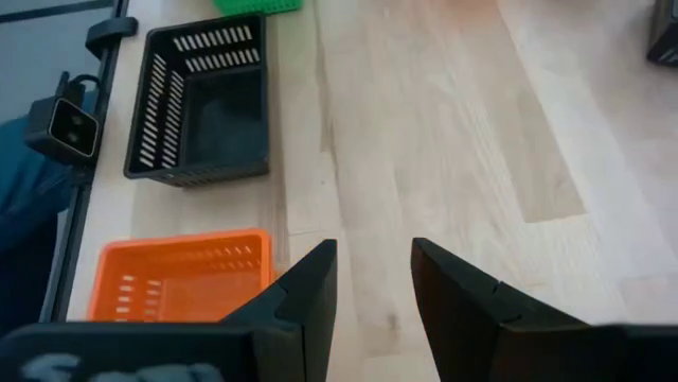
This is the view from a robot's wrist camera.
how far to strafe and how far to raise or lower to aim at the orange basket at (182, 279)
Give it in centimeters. Left 13.4 centimeters and down 10.1 centimeters.
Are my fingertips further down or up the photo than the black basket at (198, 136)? Down.
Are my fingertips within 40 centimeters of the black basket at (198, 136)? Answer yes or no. Yes.
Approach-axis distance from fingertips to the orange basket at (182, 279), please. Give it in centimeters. Approximately 13.1 centimeters.
